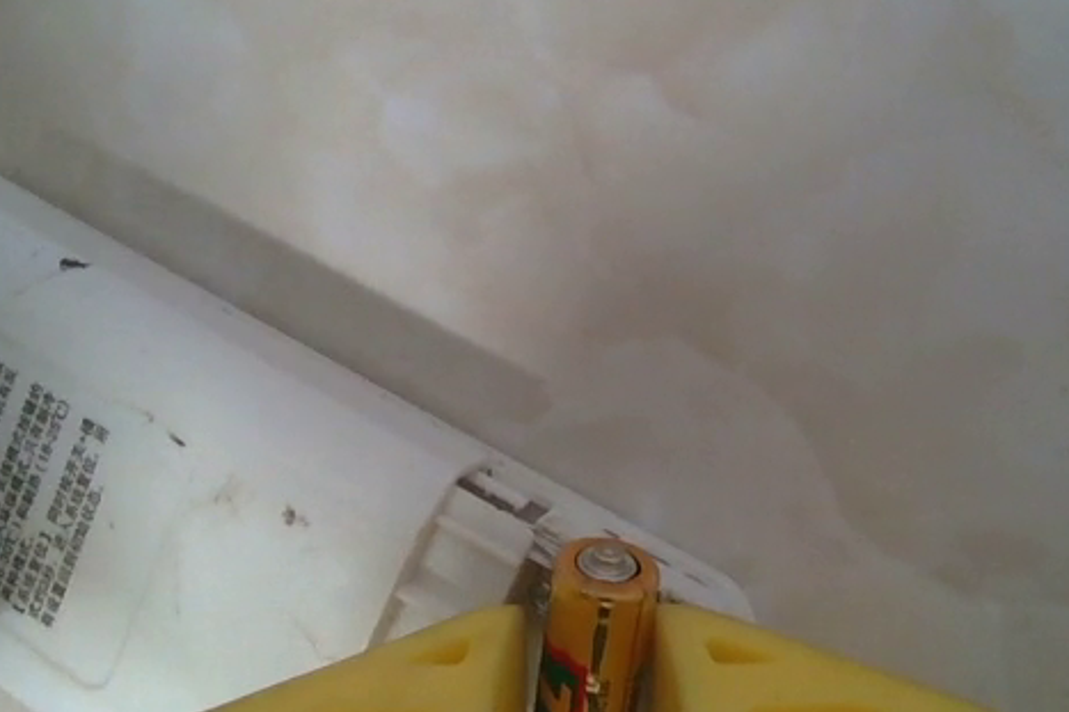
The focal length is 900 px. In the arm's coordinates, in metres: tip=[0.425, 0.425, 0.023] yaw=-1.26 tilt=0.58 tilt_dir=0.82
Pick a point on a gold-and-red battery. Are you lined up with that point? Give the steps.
Gold-and-red battery: pixel (600, 587)
Going straight down, the gripper lands at: (594, 649)
Gap right in the picture ≈ 0.004 m
Gap up in the picture ≈ 0.009 m
Picture right, in the arm's axes = (cos(yaw), sin(yaw)) = (cos(-1.26), sin(-1.26)) = (0.306, -0.952)
Picture up, in the arm's axes = (-sin(yaw), cos(yaw)) = (0.952, 0.306)
Move = gap right * picture right + gap up * picture up = 0.004 * (0.306, -0.952) + 0.009 * (0.952, 0.306) = (0.010, -0.001) m
Goal = tip + move = (0.425, 0.425) + (0.010, -0.001) = (0.435, 0.424) m
Length of the move = sqrt(0.010^2 + (-0.001)^2) = 0.010 m
Lined up (within 0.02 m)? 0.010 < 0.02, so yes
